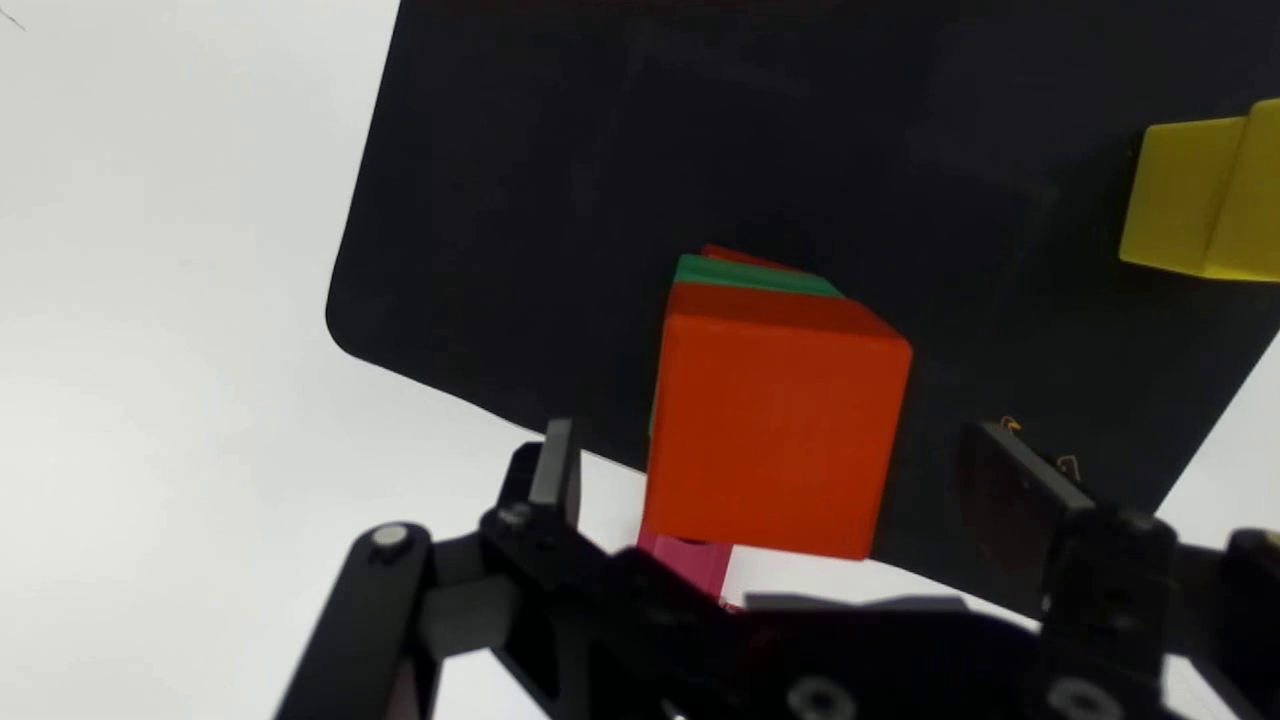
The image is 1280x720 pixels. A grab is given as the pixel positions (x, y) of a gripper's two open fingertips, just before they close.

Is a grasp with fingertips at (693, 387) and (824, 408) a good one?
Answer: No

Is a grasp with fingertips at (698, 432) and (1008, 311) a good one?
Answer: No

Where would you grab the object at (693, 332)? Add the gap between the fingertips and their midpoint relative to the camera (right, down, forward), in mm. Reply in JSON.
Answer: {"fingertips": [[615, 385], [906, 412]], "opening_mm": 73, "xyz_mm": [32, 10, 172]}

